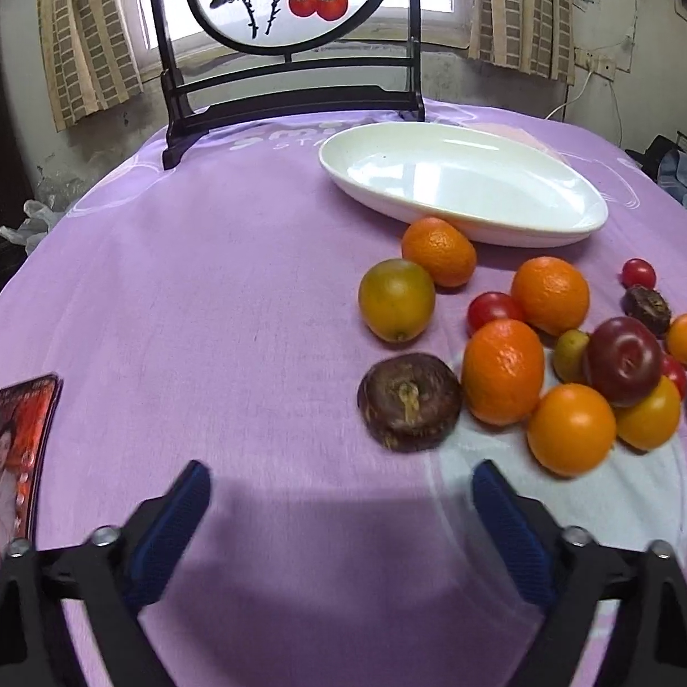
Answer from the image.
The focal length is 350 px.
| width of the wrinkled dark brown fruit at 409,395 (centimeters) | 4 |
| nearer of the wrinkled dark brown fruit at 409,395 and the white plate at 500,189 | wrinkled dark brown fruit |
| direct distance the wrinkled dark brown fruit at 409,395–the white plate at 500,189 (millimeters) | 249 |
